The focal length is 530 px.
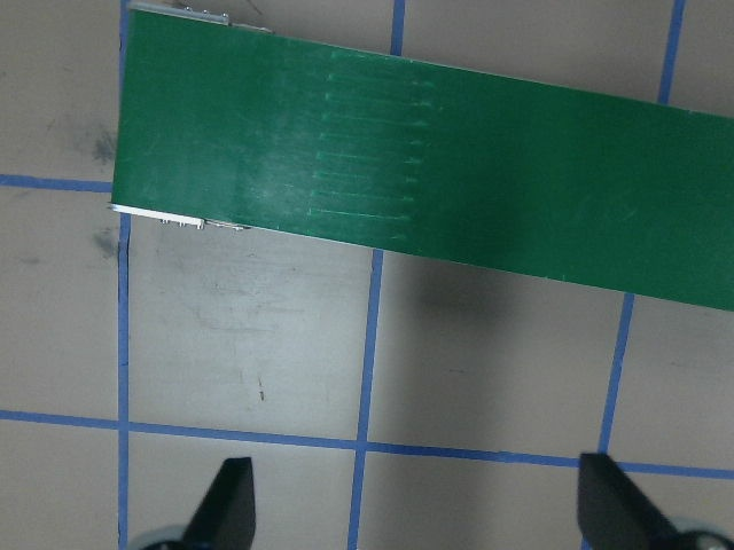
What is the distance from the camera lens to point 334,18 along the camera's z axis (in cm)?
46.9

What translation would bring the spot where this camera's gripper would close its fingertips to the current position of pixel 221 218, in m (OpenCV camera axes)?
(-0.132, -0.103, 0.266)

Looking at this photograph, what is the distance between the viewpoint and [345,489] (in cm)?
54.3

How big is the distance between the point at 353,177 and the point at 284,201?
2.30 inches

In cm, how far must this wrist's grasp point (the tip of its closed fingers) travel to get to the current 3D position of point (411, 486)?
41.4

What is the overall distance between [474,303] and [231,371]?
0.248m

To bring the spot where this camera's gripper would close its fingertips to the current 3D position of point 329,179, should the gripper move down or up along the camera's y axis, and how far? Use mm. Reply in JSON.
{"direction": "up", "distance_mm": 134}

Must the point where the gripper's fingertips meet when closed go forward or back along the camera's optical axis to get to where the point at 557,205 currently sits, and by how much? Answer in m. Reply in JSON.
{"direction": "forward", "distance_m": 0.268}

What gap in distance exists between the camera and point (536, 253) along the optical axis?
433 mm

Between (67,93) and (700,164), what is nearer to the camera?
(700,164)

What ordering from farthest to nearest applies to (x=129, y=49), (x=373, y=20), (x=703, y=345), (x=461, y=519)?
(x=461, y=519)
(x=703, y=345)
(x=373, y=20)
(x=129, y=49)

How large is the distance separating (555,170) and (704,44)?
7.74 inches

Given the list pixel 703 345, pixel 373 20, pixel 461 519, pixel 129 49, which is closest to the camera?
pixel 129 49

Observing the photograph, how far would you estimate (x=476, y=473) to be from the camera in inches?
21.21

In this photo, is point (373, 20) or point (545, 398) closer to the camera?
point (373, 20)

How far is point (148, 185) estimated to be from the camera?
423 mm

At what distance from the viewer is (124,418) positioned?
1.752 feet

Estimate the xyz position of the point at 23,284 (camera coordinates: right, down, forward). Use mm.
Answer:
(-338, 10, 513)

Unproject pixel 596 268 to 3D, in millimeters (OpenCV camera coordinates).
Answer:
(184, -4, 435)

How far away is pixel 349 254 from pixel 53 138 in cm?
29.4

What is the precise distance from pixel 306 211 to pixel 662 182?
28.6 cm

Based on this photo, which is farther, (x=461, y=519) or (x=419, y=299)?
(x=461, y=519)

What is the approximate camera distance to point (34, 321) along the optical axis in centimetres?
51.9

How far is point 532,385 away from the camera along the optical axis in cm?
52.2

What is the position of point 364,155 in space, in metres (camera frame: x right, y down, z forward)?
(-0.006, -0.094, 0.421)

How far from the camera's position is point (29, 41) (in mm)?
476

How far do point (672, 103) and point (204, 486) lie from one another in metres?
0.583
